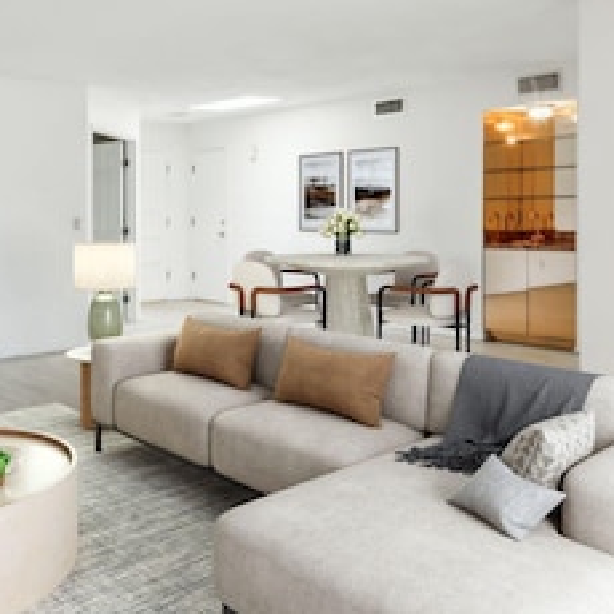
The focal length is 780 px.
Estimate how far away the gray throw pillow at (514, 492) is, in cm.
210.4
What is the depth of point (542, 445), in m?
2.23
